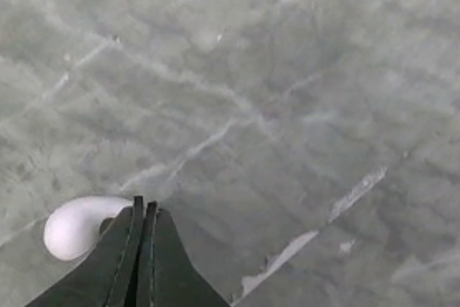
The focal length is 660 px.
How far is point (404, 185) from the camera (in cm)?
15.1
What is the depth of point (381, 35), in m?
0.143
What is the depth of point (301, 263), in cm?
15.8
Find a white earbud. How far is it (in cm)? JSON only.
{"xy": [73, 226], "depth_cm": 15.1}
